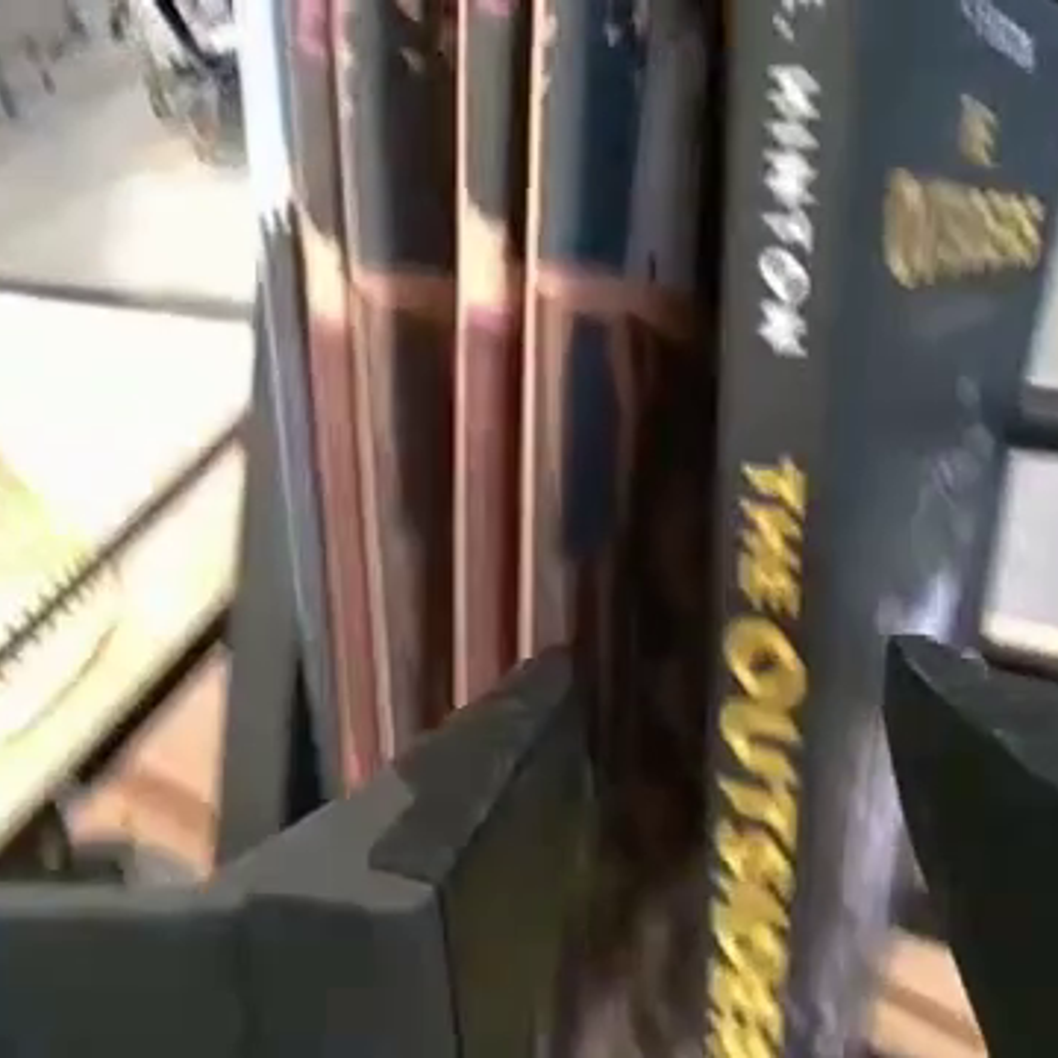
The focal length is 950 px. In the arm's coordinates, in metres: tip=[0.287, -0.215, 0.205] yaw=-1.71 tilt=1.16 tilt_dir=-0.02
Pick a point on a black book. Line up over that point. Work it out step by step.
Black book: pixel (847, 442)
Spot straight below the gripper: (744, 693)
Gap right in the image ~ 0.017 m
Gap up in the image ~ 0.013 m
Image right, in the arm's axes = (cos(yaw), sin(yaw)) = (cos(-1.71), sin(-1.71)) = (-0.139, -0.990)
Image up, in the arm's axes = (-sin(yaw), cos(yaw)) = (0.990, -0.139)
Move = gap right * image right + gap up * image up = 0.017 * (-0.139, -0.990) + 0.013 * (0.990, -0.139) = (0.011, -0.019) m
Target = tip + move = (0.287, -0.215) + (0.011, -0.019) = (0.298, -0.234) m
Distance to move = sqrt(0.011**2 + (-0.019)**2) = 0.022 m
Lined up before the move (within 0.02 m)? 0.022 >= 0.02, so no
